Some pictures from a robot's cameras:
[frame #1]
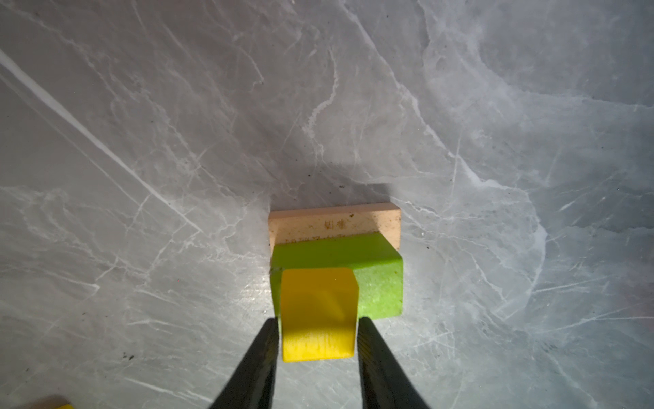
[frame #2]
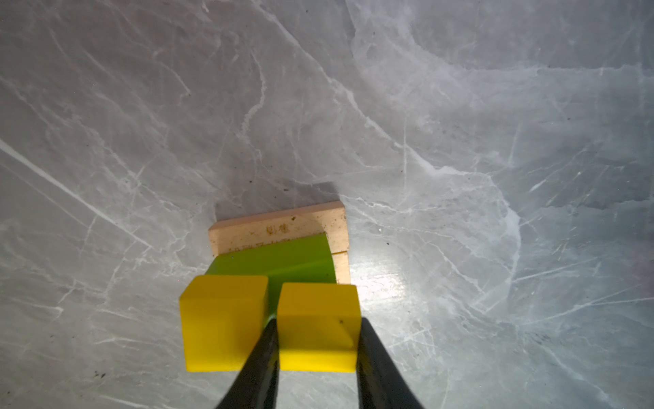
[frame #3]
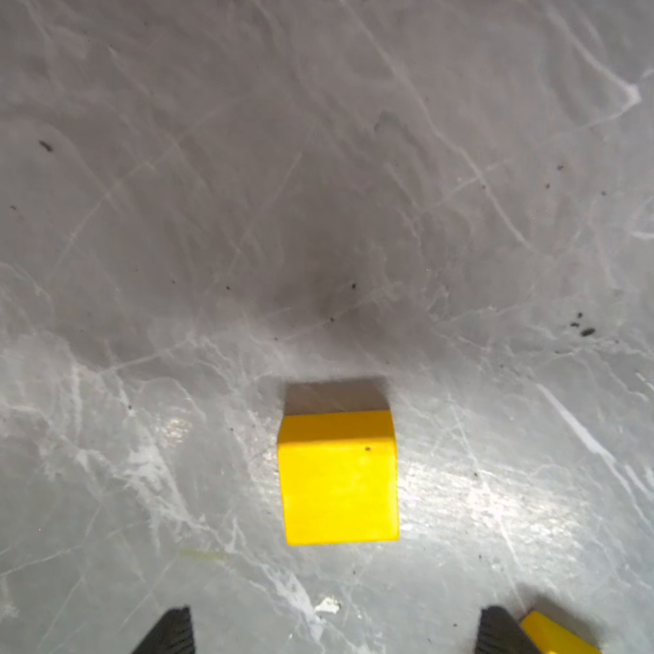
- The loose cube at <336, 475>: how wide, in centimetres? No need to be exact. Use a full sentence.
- The physical width of the loose cube at <336, 475> comes out to 3 centimeters.
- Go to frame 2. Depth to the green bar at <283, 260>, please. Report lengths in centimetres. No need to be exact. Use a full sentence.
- The green bar at <283, 260> sits 11 centimeters from the camera.
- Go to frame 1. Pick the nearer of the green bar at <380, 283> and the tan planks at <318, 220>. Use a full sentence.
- Comparing the green bar at <380, 283> with the tan planks at <318, 220>, the nearer to the camera is the green bar.
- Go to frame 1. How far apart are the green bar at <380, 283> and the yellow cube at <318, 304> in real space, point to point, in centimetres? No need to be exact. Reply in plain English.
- Straight-line distance, the green bar at <380, 283> to the yellow cube at <318, 304>: 3 centimeters.
